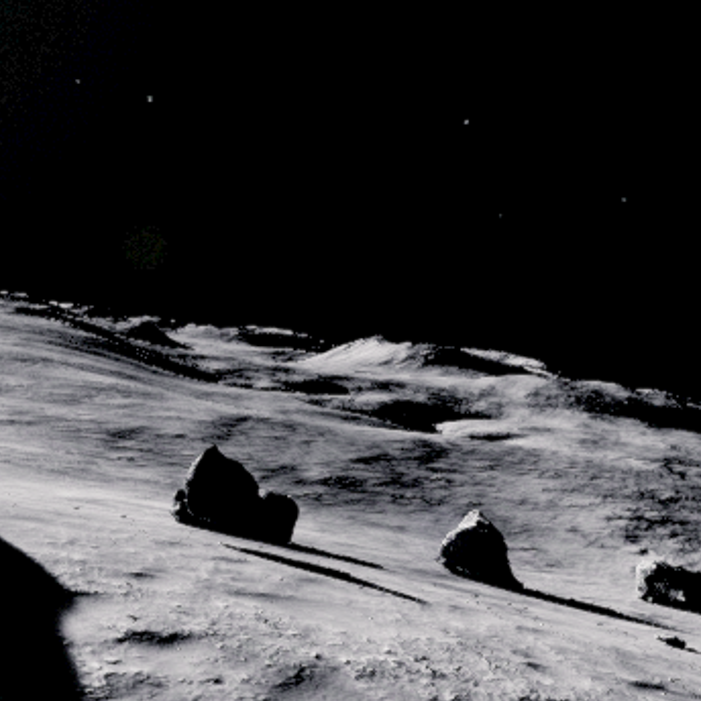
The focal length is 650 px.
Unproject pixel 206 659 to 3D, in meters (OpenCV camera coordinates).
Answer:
(-1.07, 2.29, 4.59)

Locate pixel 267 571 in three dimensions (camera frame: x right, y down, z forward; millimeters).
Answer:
(-1149, 3048, 8618)

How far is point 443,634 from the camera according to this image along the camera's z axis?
7138mm

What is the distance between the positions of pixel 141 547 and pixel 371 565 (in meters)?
9.91

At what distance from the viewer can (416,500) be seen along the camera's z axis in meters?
43.4

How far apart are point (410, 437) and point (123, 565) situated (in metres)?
62.9

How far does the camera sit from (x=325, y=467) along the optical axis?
47433 millimetres

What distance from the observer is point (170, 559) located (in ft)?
25.9

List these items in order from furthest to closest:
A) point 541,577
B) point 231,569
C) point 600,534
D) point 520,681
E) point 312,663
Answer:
point 600,534, point 541,577, point 231,569, point 520,681, point 312,663

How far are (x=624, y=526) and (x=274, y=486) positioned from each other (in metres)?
24.8

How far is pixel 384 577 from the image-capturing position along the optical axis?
1309 centimetres

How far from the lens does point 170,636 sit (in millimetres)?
4854

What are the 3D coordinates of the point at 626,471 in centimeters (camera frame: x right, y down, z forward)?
(2698, 1265, 6859)

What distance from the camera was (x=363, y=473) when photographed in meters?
48.0

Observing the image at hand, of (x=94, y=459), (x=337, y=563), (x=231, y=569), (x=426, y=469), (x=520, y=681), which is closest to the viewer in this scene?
(x=520, y=681)

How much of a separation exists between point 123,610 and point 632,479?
66613 millimetres

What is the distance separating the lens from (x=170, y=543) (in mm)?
9096

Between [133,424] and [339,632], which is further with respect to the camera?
[133,424]

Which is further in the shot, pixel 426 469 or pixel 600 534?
pixel 426 469

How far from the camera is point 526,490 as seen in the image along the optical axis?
2097 inches

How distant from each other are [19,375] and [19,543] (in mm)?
67016

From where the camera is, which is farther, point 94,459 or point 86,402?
point 86,402

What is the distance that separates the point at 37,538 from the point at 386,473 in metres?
43.3
